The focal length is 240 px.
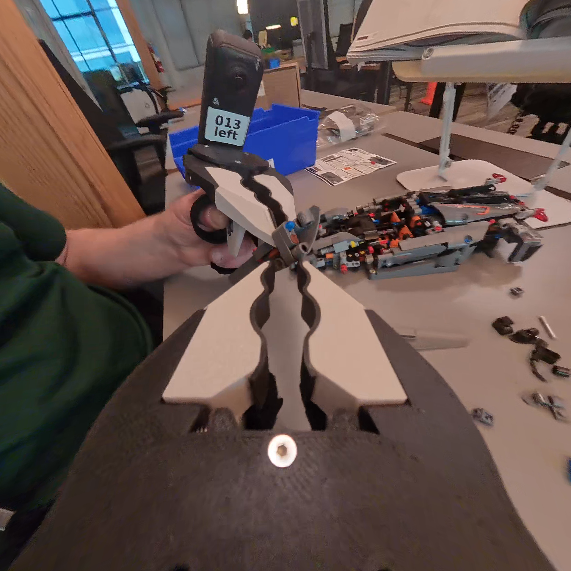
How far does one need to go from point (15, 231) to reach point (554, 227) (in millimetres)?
629

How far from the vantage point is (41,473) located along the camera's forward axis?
0.523ft

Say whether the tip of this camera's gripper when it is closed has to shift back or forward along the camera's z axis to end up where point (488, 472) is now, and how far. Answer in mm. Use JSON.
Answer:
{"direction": "back", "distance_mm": 102}

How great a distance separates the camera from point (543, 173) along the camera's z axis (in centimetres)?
39.9

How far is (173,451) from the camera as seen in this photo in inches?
1.93

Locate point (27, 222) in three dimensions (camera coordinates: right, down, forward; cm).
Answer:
(-28.1, -6.9, 26.1)

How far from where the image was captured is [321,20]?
1.271 m

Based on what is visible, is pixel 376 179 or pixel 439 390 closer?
pixel 439 390

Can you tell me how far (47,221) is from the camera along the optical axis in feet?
0.949

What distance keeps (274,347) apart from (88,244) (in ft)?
0.958

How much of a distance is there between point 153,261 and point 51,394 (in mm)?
171

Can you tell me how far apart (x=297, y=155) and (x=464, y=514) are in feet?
1.917

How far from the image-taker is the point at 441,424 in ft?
0.190

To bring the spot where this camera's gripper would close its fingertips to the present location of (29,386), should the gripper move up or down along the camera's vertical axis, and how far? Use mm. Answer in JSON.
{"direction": "down", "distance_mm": 86}

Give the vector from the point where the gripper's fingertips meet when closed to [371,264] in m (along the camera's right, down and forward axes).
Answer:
(0.106, -0.011, 0.143)

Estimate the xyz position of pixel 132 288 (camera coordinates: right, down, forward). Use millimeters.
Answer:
(-227, 5, 355)

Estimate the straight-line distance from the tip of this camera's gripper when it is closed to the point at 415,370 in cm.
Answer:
9.8

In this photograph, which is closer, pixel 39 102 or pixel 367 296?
pixel 367 296

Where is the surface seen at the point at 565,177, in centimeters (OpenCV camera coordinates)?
(44.6, -17.1, 38.1)

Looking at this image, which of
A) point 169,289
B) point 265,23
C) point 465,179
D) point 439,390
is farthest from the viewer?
point 265,23

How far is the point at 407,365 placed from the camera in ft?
0.238

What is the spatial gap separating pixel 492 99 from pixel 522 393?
9.531 ft

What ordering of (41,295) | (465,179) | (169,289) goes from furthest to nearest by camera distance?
(465,179) → (169,289) → (41,295)

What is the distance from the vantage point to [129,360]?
23.6cm

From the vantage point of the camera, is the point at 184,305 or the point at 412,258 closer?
the point at 412,258

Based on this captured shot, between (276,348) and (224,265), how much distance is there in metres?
0.103

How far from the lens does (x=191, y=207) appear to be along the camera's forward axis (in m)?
0.225
